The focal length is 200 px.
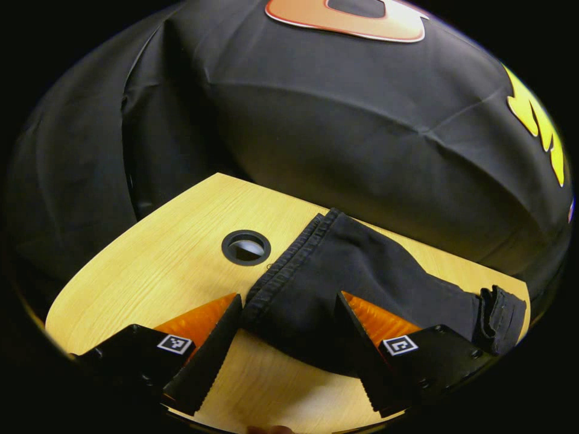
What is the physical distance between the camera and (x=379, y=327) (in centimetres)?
8.4

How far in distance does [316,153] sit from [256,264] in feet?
0.64

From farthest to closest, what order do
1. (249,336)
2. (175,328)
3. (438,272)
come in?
1. (438,272)
2. (249,336)
3. (175,328)

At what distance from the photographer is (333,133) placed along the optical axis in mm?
240

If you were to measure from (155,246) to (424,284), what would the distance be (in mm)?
330

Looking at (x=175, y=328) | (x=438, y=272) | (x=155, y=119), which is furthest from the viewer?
(x=155, y=119)

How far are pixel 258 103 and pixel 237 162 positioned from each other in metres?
0.13

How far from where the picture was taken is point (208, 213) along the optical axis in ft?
0.78

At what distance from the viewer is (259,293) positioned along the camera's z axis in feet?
0.50

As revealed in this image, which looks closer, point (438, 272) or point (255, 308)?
point (255, 308)

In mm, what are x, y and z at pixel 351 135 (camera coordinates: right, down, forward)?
(84, -127, 233)

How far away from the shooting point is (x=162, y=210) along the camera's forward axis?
22.0cm

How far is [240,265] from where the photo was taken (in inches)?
7.13

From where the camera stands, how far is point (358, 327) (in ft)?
0.29

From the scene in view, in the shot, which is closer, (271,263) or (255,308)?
(255,308)

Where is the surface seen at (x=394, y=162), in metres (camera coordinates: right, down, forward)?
(0.148, -0.089, 0.234)

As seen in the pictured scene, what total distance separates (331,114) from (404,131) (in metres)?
0.10

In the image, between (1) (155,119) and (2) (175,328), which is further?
(1) (155,119)

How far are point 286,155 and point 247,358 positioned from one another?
0.29m

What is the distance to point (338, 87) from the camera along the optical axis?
0.20m

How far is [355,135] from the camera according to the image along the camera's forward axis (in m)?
0.23

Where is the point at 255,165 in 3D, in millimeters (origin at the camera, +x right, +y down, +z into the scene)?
(-59, -102, 320)

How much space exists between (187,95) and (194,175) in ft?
0.67
